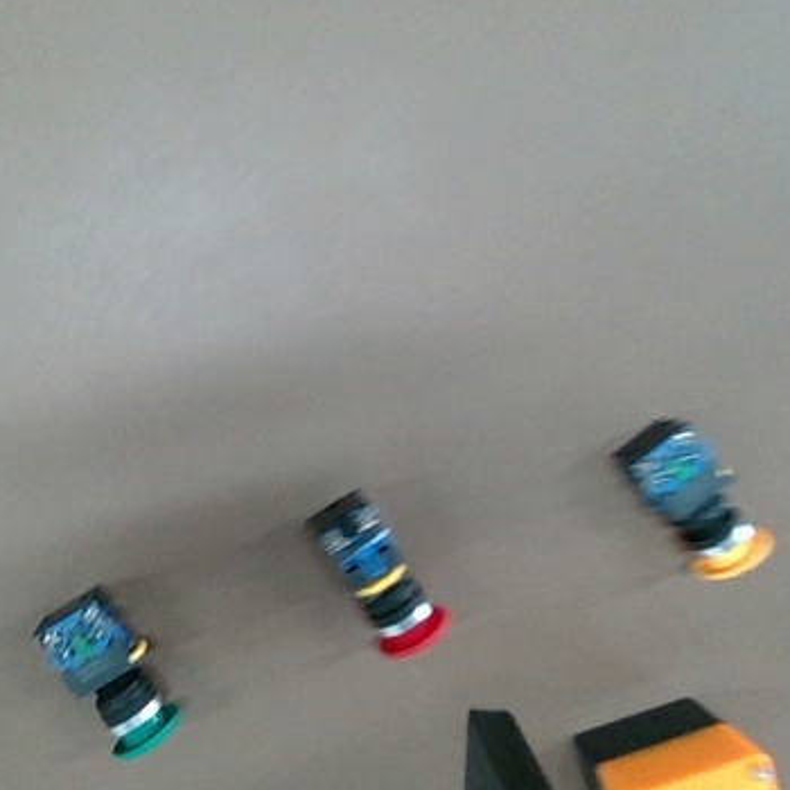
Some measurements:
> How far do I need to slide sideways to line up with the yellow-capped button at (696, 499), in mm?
Right 223 mm
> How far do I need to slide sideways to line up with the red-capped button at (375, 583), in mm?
Right 60 mm
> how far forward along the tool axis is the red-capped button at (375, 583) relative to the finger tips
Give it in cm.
24.7 cm
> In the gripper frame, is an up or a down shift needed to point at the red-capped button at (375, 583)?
Down
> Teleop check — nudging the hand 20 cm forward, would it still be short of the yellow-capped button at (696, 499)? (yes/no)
Yes
